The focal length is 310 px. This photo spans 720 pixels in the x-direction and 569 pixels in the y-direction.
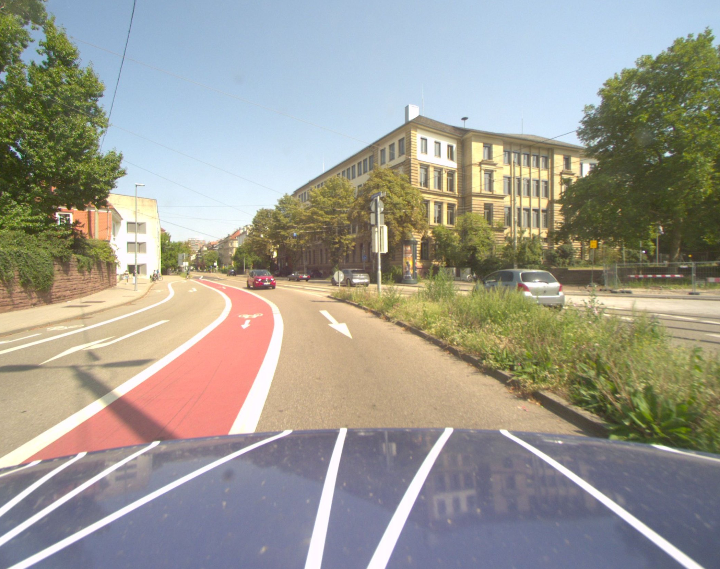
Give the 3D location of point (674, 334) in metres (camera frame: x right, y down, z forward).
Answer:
(7.93, 1.23, 8.39)

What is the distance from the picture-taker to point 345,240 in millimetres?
42727

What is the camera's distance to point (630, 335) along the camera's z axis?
5.16m

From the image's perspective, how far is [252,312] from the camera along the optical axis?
12.6 m

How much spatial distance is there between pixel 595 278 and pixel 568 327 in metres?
30.6

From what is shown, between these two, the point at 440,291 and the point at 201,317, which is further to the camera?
the point at 201,317

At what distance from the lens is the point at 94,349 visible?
7.04 metres

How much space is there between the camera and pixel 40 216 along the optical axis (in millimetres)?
16251

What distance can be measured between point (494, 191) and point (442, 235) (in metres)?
11.7

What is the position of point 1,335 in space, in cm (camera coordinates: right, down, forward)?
(-1025, 146, 846)

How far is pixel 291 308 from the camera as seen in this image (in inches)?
536

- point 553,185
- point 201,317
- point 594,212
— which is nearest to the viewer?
point 201,317

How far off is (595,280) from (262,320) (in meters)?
30.9

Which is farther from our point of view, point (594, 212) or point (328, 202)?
point (328, 202)

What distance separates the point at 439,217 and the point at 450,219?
5.39 feet

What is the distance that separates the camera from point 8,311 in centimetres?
1158

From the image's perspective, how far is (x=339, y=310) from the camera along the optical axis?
12.8m

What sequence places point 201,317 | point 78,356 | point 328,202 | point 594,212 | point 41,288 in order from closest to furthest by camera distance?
point 78,356 → point 201,317 → point 41,288 → point 594,212 → point 328,202

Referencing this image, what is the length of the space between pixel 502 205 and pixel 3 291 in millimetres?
47431

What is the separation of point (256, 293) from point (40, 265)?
11.2 metres

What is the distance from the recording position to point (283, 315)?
11648 millimetres

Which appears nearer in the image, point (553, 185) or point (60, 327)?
point (60, 327)

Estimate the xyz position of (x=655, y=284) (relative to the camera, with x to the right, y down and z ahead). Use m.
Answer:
(23.19, -0.04, 25.93)
